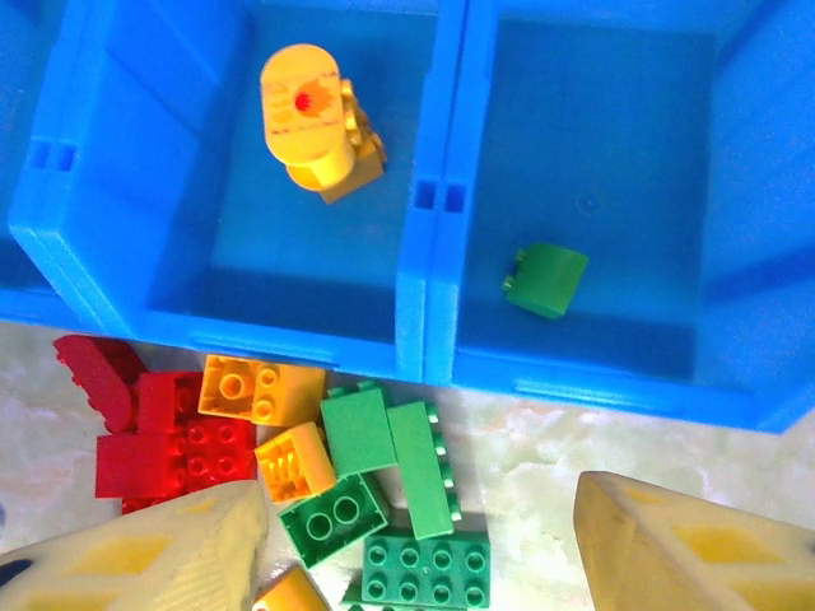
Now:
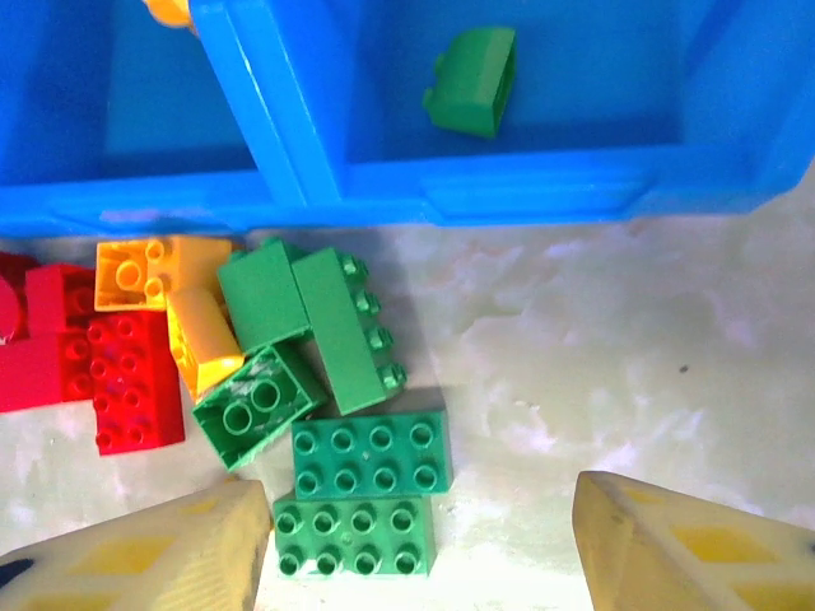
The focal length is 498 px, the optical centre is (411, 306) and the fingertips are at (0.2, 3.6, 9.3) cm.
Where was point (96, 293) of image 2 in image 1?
[200, 398]
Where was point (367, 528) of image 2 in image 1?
out of view
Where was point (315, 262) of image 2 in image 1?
[407, 411]
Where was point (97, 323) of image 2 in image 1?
[199, 426]
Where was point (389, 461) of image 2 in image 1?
[444, 578]
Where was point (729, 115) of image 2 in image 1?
[736, 364]
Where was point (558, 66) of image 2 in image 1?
[608, 272]
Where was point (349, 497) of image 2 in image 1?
[408, 604]
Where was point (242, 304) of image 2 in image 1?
[340, 435]
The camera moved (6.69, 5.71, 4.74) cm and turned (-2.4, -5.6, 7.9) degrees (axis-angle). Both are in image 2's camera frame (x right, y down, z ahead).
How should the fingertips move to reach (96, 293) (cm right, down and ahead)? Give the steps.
Same point in image 1: (200, 398)
Lens distortion: small
Without the rotation = (200, 398) rotated by (2.4, 5.6, -7.9) degrees = (269, 398)
Parallax in x = 269 - 96 = 173 px
Pixels from centre = 269 - 411 = -142 px
Depth = (focal length * move right - pixels from centre * move ahead) / parallax = (498 * 6.69 - (-142) * 4.74) / 173 = (3331.62 - (-673.08)) / 173 = 4004.7 / 173 = 23.1 cm
Right of the camera ≈ -14.8 cm
Down from the camera ≈ -0.6 cm
From the fingertips = (right, down, depth) - fingertips = (-14.8, -0.6, 23.1) - (0.2, 3.6, 9.3) = (-15.0, -4.2, 13.8) cm
Between the fingers? no
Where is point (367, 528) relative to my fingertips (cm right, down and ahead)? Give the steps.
Same point in image 1: out of view, so can't triangulate
Depth ≈ 19.5 cm
Right of the camera = (x - centre x) * depth / focal length = (367 - 411) * 19.5 / 498 = -1.7 cm
Down from the camera = (y - centre y) * depth / focal length = (528 - 306) * 19.5 / 498 = 8.7 cm
From the fingertips = (right, down, depth) - fingertips = (-1.7, 8.7, 19.5) - (0.2, 3.6, 9.3) = (-1.9, 5.1, 10.2) cm
Between the fingers? no
